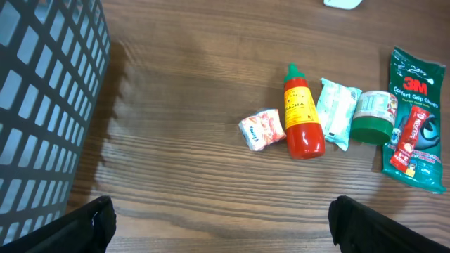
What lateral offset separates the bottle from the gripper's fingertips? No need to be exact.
That's 127 millimetres to the right.
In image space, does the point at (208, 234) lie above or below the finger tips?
The point at (208, 234) appears below the finger tips in the picture.
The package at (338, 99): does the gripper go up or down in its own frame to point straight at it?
Move down.
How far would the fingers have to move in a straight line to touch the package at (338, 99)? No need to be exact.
I'd put it at 407 millimetres.
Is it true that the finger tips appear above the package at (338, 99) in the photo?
No.
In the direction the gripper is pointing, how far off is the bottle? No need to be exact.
About 261 millimetres, forward only.
